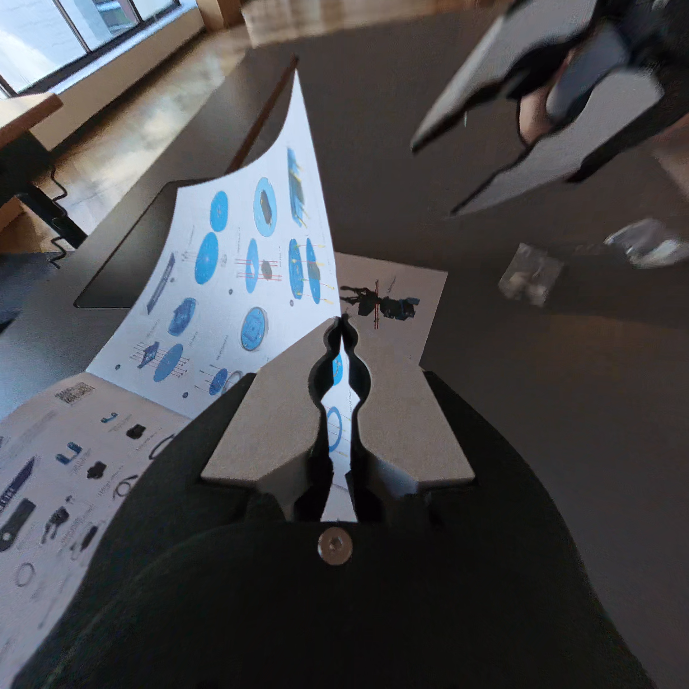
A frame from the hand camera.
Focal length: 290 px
**What's the camera depth reading for the table located at (559,373) (millimetres)? Just the number.**
211

**distance from the table located at (559,373) to the instruction sheet located at (238,283) (millimetres)? Just the number.**
267

**If you measured from the camera, would the point at (455,33) or the instruction sheet located at (238,283) be closer?**
instruction sheet located at (238,283)

**Work out whether the point at (260,622) or the point at (622,539) is the more distant one.**
point at (622,539)

**Where along the depth axis is the point at (591,521), counting from the camera (millimetres)? Just the number.**
164

**Is the camera more than 100 millimetres away from the point at (462,254)? Reply YES or NO.**
YES

**Which one is more distant from the lens: the point at (431,436) or the point at (623,23)?**
point at (623,23)

**I need the actual distance from the point at (623,23) to the point at (462,254), not the on-screen one. (Unit: millimetres) Just the number.**
160

